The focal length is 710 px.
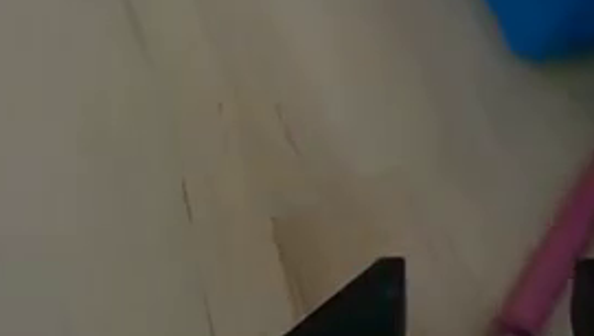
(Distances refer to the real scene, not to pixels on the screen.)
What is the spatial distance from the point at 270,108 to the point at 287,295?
3.8 cm

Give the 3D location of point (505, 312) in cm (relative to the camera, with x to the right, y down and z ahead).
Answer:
(3.9, 2.7, 12.8)

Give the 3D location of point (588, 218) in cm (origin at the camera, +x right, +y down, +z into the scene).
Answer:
(5.8, 1.0, 13.3)

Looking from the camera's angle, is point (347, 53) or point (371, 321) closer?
point (371, 321)

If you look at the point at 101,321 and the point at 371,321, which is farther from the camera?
the point at 101,321

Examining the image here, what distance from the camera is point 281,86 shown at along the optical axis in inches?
5.88

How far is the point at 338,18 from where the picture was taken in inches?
6.07

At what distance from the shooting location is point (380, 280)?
0.313ft

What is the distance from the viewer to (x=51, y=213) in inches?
5.59

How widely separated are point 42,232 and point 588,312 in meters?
0.099

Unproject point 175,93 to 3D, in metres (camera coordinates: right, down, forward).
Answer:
(-0.023, -0.015, 0.149)

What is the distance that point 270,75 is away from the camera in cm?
15.0

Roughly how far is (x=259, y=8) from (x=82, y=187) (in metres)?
0.051

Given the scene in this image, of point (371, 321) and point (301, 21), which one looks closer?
point (371, 321)

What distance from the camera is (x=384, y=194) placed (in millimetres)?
141

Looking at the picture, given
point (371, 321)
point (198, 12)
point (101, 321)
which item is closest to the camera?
point (371, 321)

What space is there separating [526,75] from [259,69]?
0.187 feet

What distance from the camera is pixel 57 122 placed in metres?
0.148

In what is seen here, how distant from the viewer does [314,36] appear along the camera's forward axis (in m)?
0.153

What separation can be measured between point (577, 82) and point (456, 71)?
2.7 centimetres

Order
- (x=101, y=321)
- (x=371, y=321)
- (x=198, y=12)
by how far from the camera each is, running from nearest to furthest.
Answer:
(x=371, y=321) → (x=101, y=321) → (x=198, y=12)

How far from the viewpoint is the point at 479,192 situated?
0.140 m
